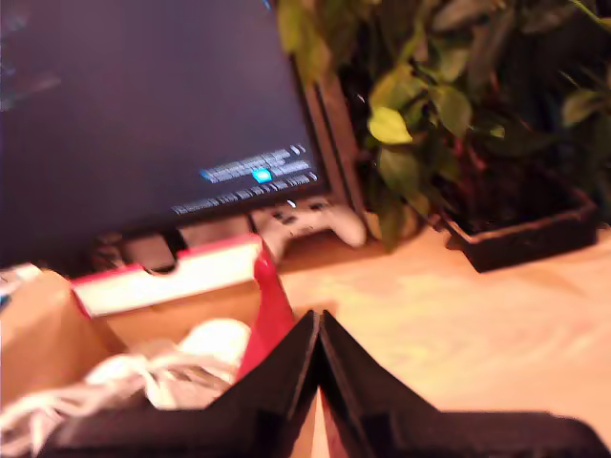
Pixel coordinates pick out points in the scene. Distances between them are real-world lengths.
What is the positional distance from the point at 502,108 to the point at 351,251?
258 millimetres

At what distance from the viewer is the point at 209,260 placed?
40.9 centimetres

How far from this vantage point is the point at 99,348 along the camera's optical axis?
1.510 feet

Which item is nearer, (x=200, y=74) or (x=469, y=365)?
(x=469, y=365)

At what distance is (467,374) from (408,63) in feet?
0.888

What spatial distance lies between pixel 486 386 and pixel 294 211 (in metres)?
0.376

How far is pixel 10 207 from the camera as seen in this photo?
0.552 meters

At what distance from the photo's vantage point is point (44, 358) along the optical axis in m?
0.408

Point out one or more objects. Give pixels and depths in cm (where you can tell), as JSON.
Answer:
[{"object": "box", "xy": [268, 305]}, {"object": "potted plant", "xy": [458, 125], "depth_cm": 36.7}]

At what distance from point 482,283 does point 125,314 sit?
357 millimetres

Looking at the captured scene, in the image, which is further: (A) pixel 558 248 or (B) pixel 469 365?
(A) pixel 558 248

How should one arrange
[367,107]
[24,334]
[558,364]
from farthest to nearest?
[367,107] → [24,334] → [558,364]

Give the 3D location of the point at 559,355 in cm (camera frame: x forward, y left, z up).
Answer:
(31.4, -17.9, -9.1)

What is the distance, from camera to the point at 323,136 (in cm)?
44.4

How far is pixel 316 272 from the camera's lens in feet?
1.795

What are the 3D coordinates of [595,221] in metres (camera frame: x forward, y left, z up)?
(0.407, -0.265, 0.007)

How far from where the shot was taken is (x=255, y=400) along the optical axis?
81 millimetres

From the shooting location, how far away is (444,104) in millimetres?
368
